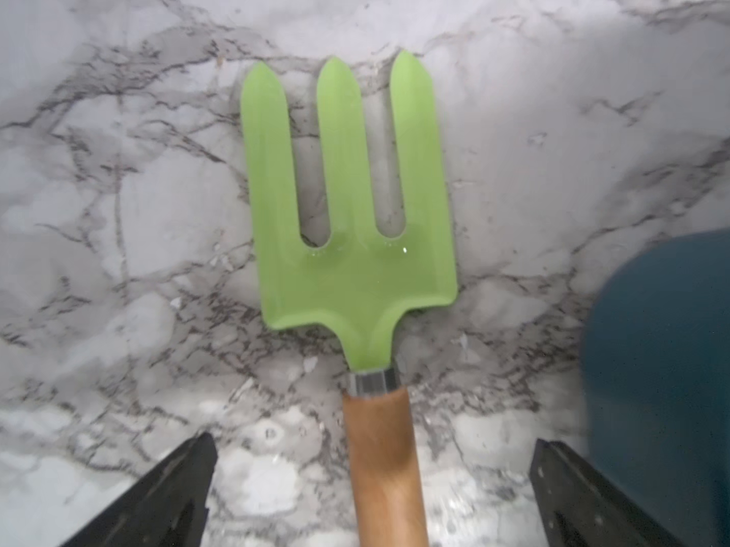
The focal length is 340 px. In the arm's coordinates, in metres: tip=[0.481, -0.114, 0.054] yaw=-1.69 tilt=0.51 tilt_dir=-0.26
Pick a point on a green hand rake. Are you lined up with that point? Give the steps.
Green hand rake: pixel (343, 277)
Spot straight below the gripper: (369, 434)
Error right in the picture: about -0.009 m
Error up in the picture: about 0.046 m
Picture right, in the arm's axes = (cos(yaw), sin(yaw)) = (cos(-1.69), sin(-1.69)) = (-0.119, -0.993)
Picture up, in the arm's axes = (-sin(yaw), cos(yaw)) = (0.993, -0.119)
Move = error right * picture right + error up * picture up = -0.009 * (-0.119, -0.993) + 0.046 * (0.993, -0.119) = (0.047, 0.003) m
Goal = tip + move = (0.481, -0.114) + (0.047, 0.003) = (0.528, -0.111) m
Length of the move = sqrt(0.047^2 + 0.003^2) = 0.047 m
Lined up (within 0.02 m)? 0.047 >= 0.02, so no
